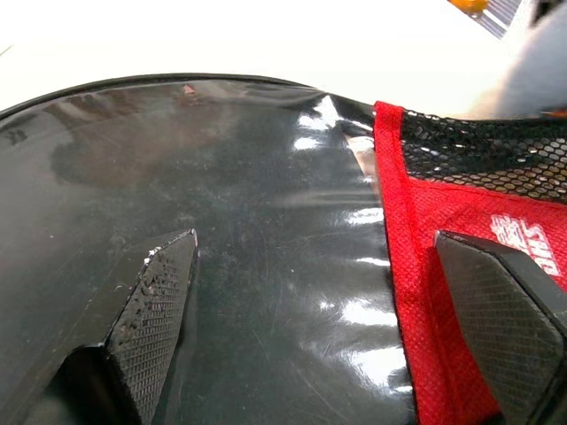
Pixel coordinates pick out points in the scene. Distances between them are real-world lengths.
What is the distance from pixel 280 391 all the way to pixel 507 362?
0.052 m

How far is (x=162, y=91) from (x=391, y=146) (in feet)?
0.339

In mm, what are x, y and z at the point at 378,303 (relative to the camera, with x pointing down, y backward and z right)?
(26, -103, 28)

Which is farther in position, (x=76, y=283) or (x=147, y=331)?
(x=76, y=283)

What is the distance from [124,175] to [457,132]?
133mm

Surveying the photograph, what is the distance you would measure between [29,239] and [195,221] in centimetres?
5.0

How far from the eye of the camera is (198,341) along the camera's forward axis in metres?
0.094

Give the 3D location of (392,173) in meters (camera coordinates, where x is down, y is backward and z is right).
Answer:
(-0.016, -0.131, 0.041)

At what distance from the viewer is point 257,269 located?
110mm

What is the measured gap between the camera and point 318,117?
0.151 meters

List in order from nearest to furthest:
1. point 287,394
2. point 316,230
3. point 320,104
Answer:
point 287,394, point 316,230, point 320,104

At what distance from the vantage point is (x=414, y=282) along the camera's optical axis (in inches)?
4.13

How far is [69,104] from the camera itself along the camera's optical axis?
148mm

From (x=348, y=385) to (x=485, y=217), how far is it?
7.4 centimetres

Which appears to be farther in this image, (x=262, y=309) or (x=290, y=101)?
(x=290, y=101)

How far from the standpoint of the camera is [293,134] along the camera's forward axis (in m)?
0.146

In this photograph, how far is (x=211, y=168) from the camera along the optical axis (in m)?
0.134

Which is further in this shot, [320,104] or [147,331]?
[320,104]

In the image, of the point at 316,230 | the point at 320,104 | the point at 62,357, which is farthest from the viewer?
the point at 320,104

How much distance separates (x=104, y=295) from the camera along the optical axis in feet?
0.215

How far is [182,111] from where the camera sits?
0.152 m

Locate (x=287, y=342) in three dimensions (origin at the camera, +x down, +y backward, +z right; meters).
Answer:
(0.035, -0.096, 0.001)

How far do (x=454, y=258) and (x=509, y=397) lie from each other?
0.034m
